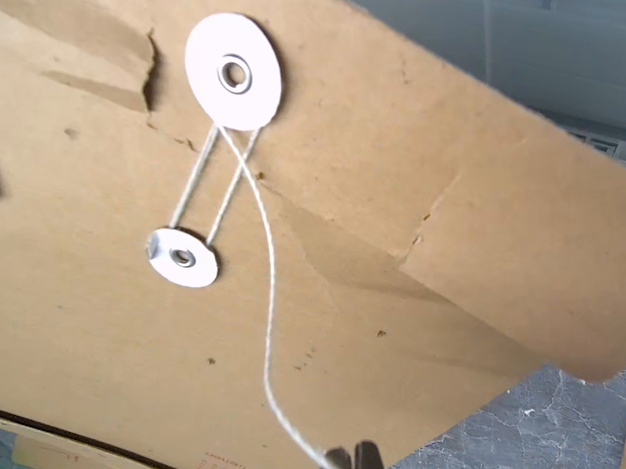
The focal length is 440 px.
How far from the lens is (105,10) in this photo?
100mm

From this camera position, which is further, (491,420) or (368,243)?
(491,420)

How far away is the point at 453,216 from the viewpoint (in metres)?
0.10

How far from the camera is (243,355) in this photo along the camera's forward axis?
0.17 meters

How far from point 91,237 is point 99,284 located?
24 mm

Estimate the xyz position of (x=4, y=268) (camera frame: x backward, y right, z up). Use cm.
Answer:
(-18.1, -11.8, -1.2)

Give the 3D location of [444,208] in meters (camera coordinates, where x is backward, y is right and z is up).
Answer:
(-0.100, 0.030, 0.006)

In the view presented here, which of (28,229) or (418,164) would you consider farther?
(28,229)

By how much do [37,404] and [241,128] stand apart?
0.23 meters

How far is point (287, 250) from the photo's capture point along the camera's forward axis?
13.1cm

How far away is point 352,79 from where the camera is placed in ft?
0.30

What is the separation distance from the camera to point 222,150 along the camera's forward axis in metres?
0.12

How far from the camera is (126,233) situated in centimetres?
14.9

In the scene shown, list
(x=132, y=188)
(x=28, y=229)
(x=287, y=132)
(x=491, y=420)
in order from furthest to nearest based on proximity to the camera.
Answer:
(x=491, y=420) > (x=28, y=229) > (x=132, y=188) > (x=287, y=132)

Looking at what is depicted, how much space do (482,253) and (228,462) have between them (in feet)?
0.63

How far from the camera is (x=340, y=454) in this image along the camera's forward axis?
9.6cm

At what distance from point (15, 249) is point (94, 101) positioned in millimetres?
84

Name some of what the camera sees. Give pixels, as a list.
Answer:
- thin white string (271, 298)
